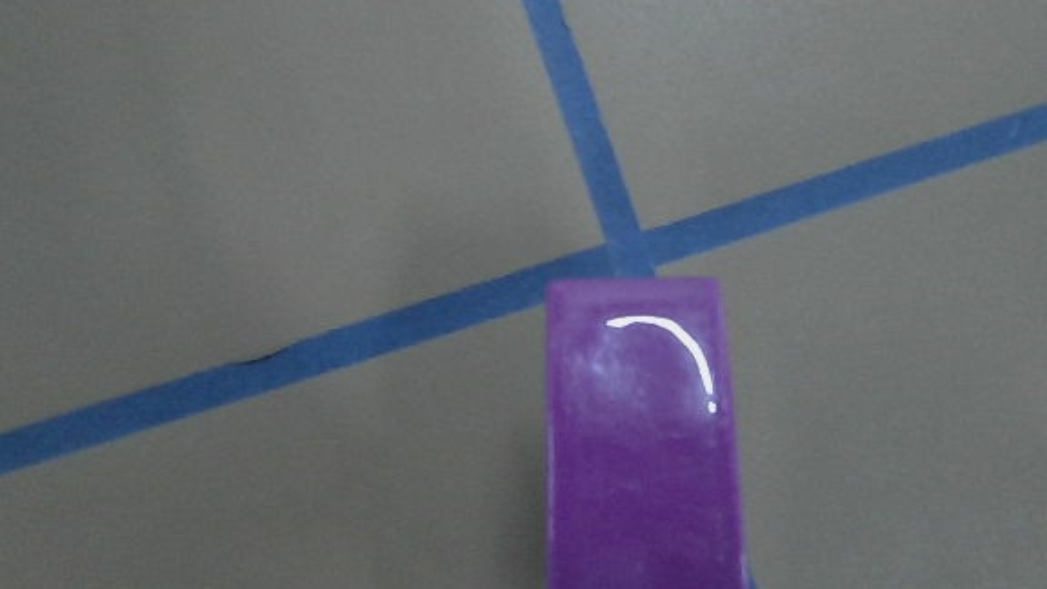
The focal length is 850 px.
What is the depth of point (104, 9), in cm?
23.0
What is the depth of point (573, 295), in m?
0.155
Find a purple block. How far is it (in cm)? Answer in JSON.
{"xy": [648, 568], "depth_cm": 14.3}
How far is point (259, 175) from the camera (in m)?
0.222
